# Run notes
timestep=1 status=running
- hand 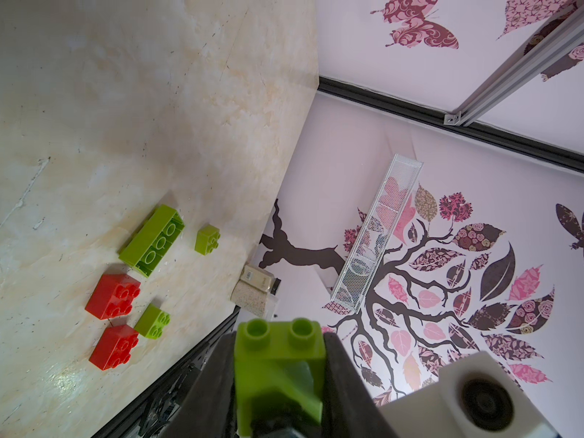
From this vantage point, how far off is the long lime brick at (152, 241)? approximately 0.230 meters
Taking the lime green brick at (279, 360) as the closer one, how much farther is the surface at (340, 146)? approximately 0.720 meters
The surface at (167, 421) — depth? approximately 0.458 meters
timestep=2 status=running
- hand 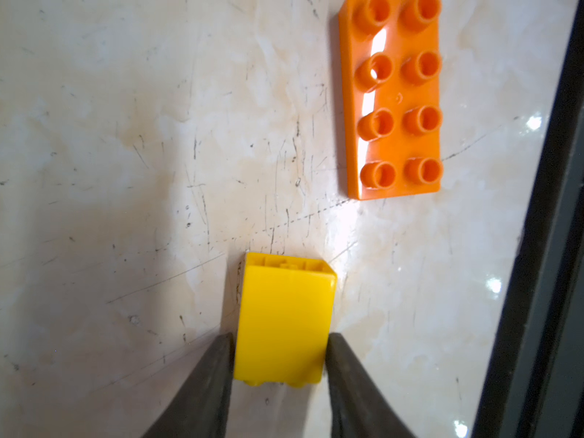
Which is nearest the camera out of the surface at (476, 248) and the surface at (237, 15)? the surface at (237, 15)
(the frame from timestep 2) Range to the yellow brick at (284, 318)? approximately 0.083 meters
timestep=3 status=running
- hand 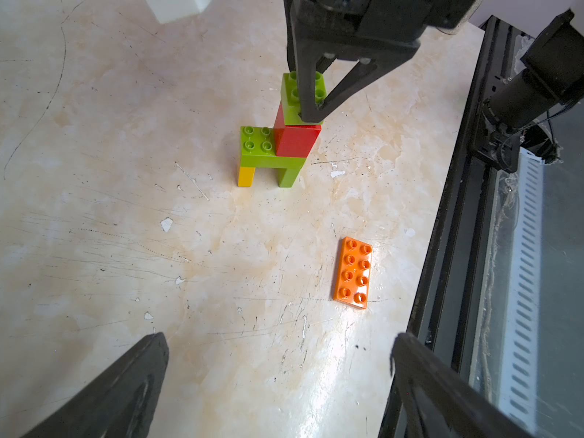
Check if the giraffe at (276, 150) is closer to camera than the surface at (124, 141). yes
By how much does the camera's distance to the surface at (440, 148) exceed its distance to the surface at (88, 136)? approximately 0.117 meters
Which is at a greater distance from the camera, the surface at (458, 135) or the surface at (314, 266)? the surface at (458, 135)
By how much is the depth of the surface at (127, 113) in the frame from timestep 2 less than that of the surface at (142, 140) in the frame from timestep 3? 0.183 meters
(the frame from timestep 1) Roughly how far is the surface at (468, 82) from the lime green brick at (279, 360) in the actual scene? approximately 0.776 meters
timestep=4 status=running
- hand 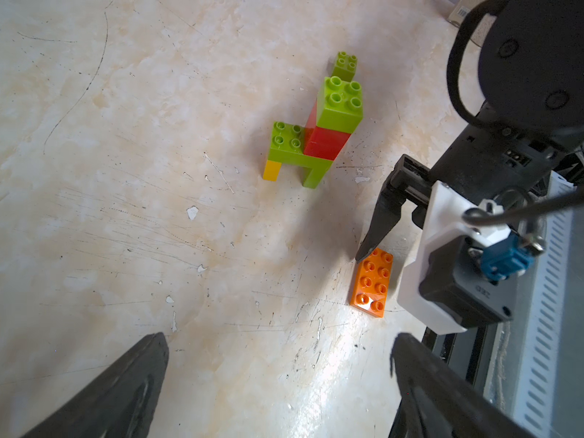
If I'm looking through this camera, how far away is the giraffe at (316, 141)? approximately 0.214 meters
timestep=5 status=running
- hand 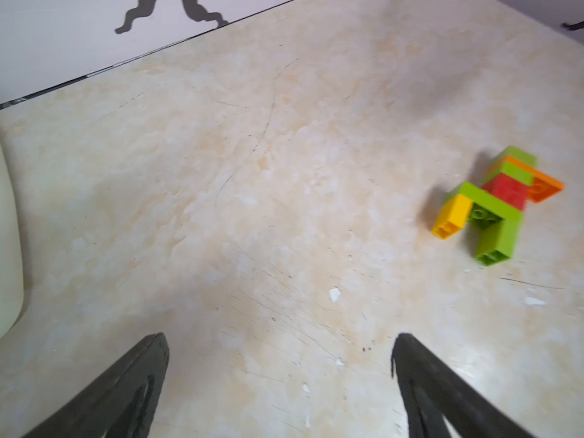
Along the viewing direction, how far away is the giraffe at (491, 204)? approximately 0.270 meters
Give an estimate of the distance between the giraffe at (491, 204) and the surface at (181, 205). approximately 0.334 meters
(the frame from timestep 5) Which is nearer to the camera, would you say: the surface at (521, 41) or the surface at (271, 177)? the surface at (271, 177)
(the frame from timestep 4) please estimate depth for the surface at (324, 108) approximately 0.183 meters
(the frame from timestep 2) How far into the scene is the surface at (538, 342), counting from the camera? approximately 0.122 meters
